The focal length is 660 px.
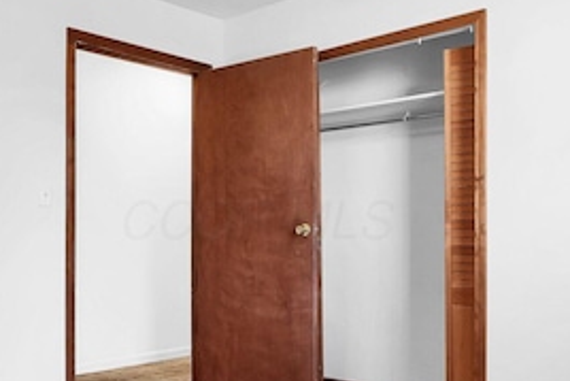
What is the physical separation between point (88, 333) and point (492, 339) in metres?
3.12

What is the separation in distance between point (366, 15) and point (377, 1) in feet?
0.33

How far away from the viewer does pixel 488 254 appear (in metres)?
3.30

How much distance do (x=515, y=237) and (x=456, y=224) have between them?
0.33m

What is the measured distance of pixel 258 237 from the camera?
403 centimetres

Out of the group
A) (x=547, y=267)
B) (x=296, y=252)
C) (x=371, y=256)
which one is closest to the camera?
(x=547, y=267)

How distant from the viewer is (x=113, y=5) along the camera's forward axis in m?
3.97

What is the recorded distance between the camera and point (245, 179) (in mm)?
4121

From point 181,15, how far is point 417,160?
1838 millimetres

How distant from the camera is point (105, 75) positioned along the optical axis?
211 inches

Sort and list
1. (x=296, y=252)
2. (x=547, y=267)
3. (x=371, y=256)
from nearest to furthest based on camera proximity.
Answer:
(x=547, y=267) → (x=296, y=252) → (x=371, y=256)

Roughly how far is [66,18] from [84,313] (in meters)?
2.34

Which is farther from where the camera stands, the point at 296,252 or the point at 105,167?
the point at 105,167

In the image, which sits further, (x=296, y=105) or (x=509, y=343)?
(x=296, y=105)

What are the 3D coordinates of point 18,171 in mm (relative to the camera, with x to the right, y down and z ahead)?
(-1426, -99, 3441)

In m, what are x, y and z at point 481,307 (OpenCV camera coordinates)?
(0.98, 0.59, 3.30)

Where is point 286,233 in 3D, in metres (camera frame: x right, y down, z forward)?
(0.00, 0.26, 3.89)

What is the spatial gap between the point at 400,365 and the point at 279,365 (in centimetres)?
92

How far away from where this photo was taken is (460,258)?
344cm

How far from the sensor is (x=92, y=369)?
4997 millimetres

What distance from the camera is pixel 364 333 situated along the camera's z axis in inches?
178

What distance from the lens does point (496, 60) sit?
3.35 metres
